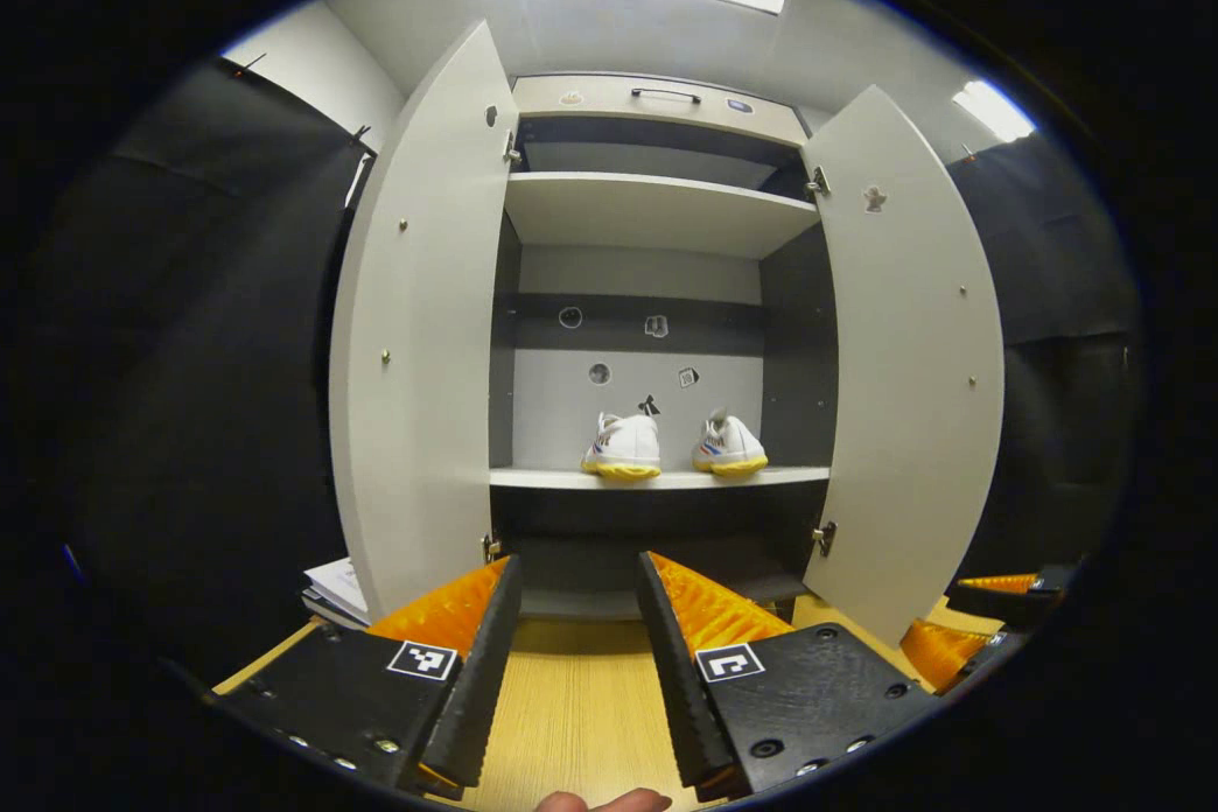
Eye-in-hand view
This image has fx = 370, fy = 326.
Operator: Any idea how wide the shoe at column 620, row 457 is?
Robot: roughly 6.9 centimetres
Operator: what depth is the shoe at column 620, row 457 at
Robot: roughly 36.0 centimetres
